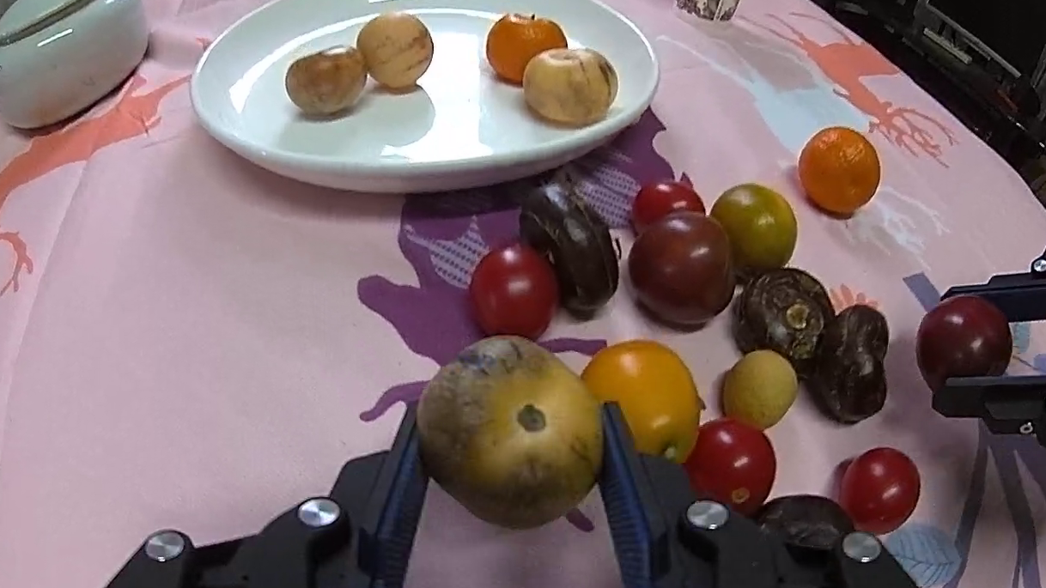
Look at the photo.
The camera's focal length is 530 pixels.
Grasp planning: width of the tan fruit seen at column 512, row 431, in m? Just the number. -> 0.039
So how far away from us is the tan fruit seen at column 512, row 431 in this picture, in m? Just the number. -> 0.097
